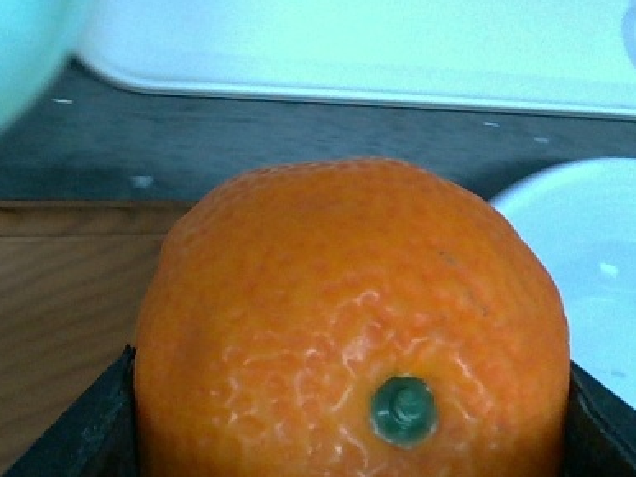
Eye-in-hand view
(1) what is distance between pixel (367, 400) and the orange at (352, 385)
Give it in mm. Reply in plain English.
Solution: From pixel (367, 400) to the orange at (352, 385) it is 3mm.
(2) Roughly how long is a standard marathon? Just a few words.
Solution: about 42.2 km
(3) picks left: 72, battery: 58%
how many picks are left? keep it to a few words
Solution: 72 picks
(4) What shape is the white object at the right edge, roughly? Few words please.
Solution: round, with a curved rim
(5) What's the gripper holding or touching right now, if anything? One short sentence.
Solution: It appears to be holding an orange citrus fruit between its dark fingers.
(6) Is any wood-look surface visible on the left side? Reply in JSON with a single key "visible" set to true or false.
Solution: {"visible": true}
